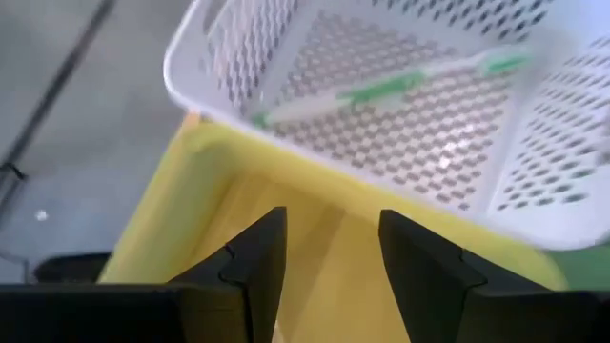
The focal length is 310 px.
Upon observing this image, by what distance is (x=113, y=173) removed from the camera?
1210 millimetres

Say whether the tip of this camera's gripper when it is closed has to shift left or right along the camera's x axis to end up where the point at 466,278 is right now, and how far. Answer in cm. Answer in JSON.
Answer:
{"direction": "right", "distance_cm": 2.2}

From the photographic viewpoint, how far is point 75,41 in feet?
4.617

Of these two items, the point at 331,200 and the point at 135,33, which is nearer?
the point at 331,200

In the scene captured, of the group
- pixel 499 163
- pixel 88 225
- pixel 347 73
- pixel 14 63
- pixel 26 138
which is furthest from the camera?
pixel 14 63

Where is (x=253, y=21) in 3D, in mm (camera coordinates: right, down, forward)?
(-35, -98, 197)

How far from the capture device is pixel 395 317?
0.180 metres

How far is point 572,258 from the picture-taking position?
6.57 inches

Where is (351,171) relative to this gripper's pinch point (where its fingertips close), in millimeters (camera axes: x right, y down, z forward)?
(8, -20, 15)

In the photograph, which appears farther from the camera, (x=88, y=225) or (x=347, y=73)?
(x=88, y=225)

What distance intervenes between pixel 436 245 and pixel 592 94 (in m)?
0.129

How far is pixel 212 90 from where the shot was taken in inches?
6.95

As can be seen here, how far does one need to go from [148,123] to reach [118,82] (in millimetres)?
262

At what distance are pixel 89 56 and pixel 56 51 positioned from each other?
18.3cm

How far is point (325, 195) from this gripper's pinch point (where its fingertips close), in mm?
89

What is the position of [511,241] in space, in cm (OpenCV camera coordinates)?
(7.7, 2.5, 11.5)

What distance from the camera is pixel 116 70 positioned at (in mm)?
1330

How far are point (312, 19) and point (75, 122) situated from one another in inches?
57.49

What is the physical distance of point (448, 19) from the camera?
206 millimetres

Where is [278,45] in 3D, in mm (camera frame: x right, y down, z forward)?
(-21, -96, 228)

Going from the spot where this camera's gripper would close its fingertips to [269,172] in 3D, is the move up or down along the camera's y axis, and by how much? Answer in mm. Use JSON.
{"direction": "up", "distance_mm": 20}

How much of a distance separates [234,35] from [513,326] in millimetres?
190

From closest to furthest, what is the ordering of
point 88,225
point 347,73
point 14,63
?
point 347,73 → point 88,225 → point 14,63

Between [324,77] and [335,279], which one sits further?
[324,77]

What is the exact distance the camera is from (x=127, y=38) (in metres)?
1.360

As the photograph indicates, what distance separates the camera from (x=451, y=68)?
0.672ft

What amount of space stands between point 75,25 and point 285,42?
171.7 cm
